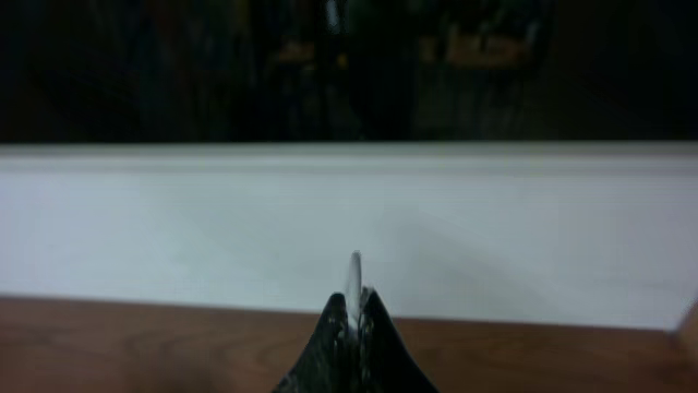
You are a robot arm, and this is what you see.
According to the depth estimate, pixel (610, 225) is 58.8 cm from the camera.
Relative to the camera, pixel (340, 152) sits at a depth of 56.5 cm.
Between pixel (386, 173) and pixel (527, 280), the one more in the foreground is pixel (386, 173).
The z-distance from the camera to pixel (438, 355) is 67.9 cm.
